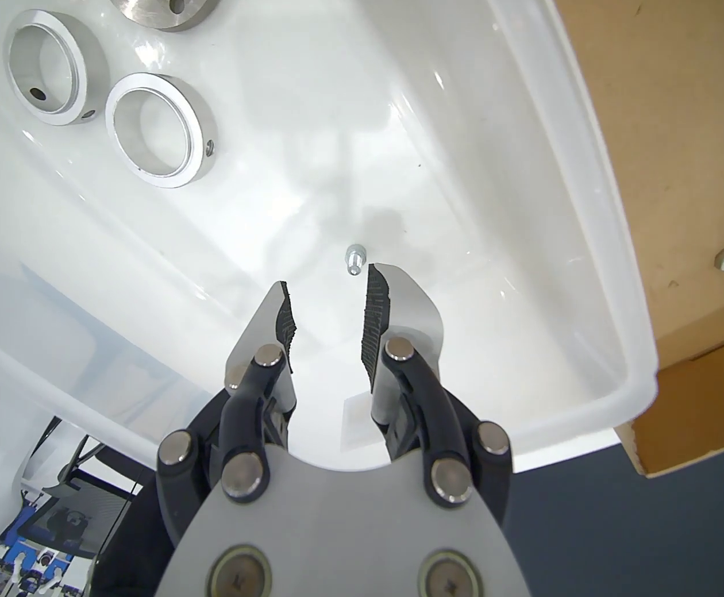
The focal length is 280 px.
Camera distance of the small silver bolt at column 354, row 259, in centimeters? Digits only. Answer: 15.8
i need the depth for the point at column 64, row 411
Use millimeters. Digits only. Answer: 108
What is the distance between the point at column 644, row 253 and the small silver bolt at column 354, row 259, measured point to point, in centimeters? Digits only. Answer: 16.9
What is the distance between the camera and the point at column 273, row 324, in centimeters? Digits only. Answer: 10.0
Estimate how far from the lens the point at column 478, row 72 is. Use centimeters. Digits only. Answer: 10.9
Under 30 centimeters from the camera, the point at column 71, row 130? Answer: Yes.
